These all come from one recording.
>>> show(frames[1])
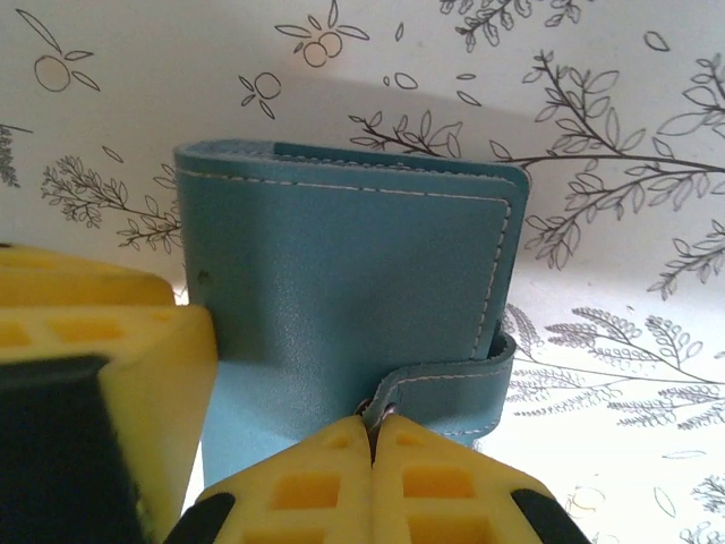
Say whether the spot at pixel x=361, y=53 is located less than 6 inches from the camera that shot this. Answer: Yes
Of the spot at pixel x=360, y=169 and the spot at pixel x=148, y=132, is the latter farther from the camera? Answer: Yes
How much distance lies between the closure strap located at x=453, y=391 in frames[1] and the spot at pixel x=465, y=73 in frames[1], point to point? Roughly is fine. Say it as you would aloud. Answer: Three inches
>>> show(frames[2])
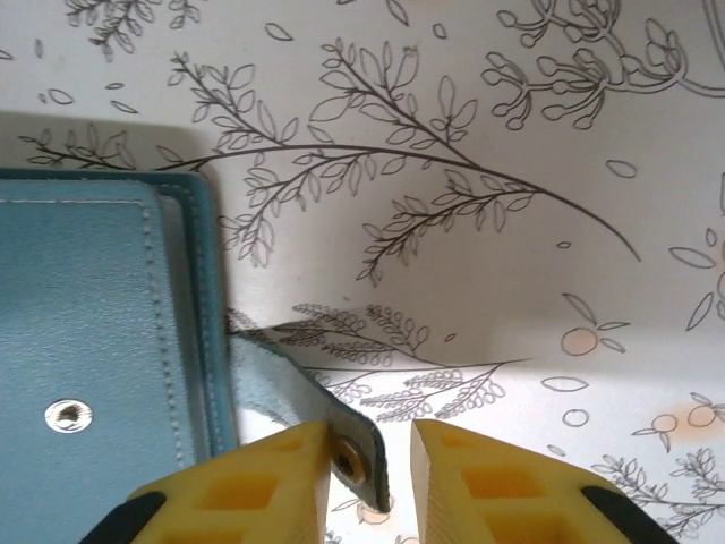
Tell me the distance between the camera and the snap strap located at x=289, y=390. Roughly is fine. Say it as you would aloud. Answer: Four inches
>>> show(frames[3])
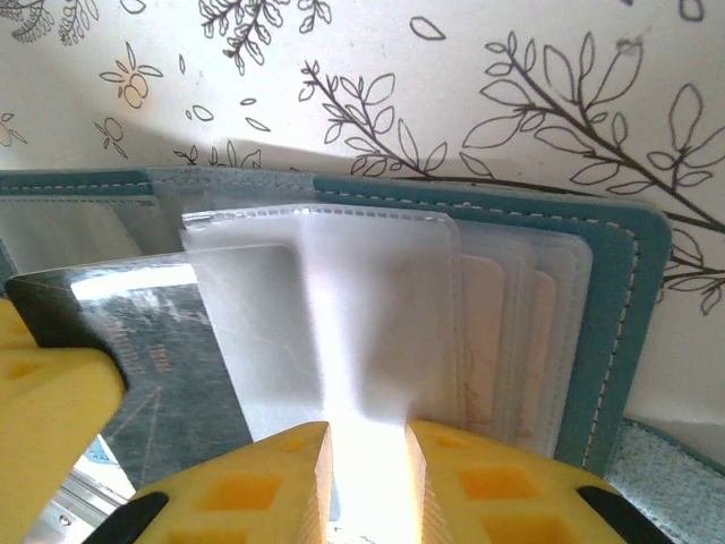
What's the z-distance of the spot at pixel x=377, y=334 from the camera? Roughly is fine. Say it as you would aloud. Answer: Three inches
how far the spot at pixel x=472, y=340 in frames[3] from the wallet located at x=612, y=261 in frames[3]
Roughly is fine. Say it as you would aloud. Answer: One inch
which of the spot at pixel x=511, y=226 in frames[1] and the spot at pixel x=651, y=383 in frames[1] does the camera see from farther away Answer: The spot at pixel x=651, y=383 in frames[1]
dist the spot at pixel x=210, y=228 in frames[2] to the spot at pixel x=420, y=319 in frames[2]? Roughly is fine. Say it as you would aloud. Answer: Two inches
